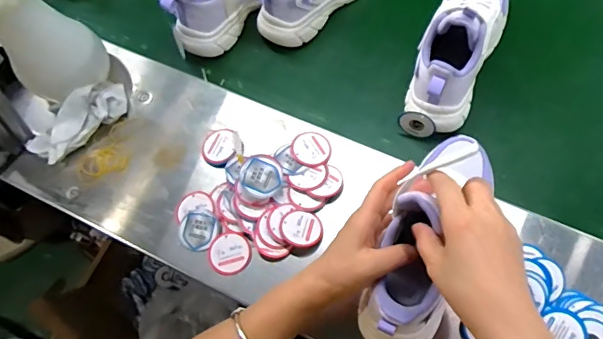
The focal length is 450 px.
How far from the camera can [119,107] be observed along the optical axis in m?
0.631

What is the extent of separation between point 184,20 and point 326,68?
0.198m

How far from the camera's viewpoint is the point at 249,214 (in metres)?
0.537

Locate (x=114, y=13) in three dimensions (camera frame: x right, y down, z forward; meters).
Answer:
(-0.317, -0.265, 0.831)

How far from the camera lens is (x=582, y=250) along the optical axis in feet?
1.526

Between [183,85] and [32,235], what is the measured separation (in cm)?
97.7

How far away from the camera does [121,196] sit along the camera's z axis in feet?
1.956

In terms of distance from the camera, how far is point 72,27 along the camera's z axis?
60.9 cm

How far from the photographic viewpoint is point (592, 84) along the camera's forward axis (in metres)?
0.569

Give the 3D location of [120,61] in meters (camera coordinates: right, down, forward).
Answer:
(-0.255, -0.152, 0.686)

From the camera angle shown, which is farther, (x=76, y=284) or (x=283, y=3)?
(x=76, y=284)

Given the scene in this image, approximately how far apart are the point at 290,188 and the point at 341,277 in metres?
0.172

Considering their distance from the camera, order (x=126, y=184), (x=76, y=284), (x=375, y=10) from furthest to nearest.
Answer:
(x=76, y=284)
(x=375, y=10)
(x=126, y=184)

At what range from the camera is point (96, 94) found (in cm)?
61.4

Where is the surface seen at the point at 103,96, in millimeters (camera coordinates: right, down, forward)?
(-251, -93, 619)

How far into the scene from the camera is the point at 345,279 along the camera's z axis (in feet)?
1.307

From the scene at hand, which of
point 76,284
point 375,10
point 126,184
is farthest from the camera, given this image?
point 76,284

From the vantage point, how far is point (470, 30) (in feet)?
1.654

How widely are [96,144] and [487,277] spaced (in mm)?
522

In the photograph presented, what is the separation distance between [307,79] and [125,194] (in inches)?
11.19

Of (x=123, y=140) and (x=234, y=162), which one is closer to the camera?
(x=234, y=162)

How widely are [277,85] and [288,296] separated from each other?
335mm

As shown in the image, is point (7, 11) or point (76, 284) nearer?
point (7, 11)
